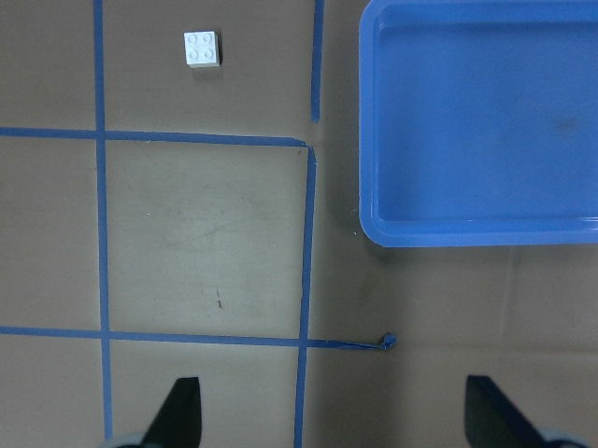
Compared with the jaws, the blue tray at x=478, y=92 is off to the right.
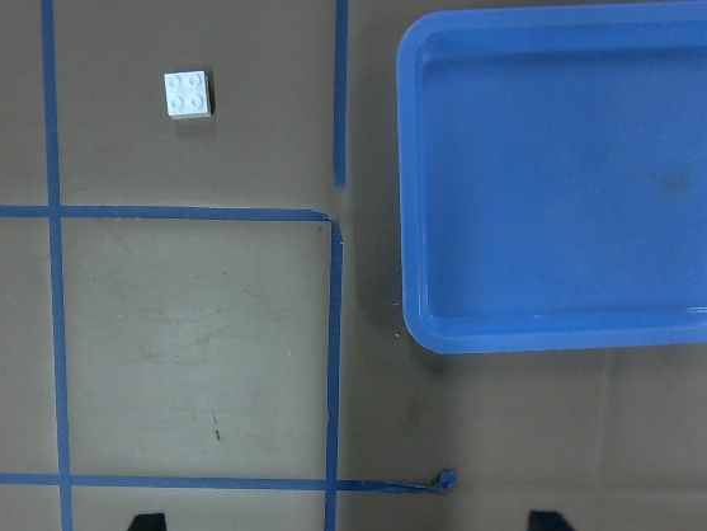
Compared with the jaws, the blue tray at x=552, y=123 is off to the right.
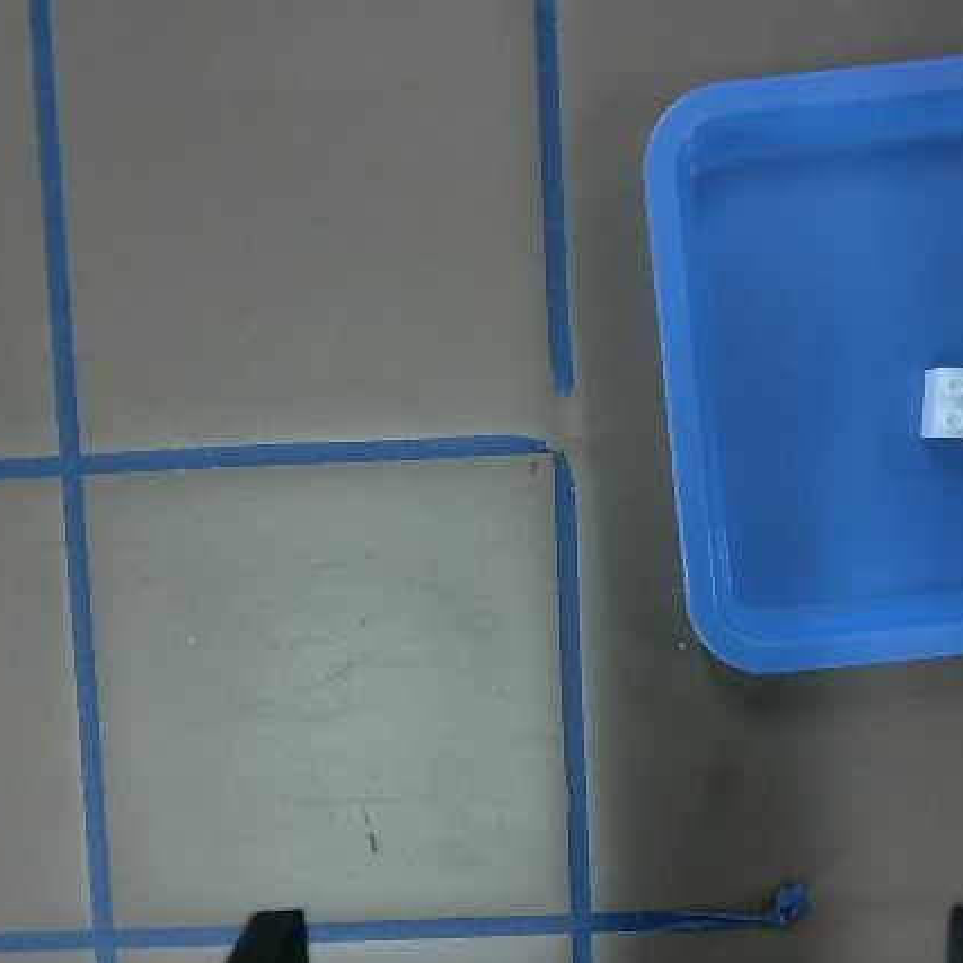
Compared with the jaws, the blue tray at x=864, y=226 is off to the right.
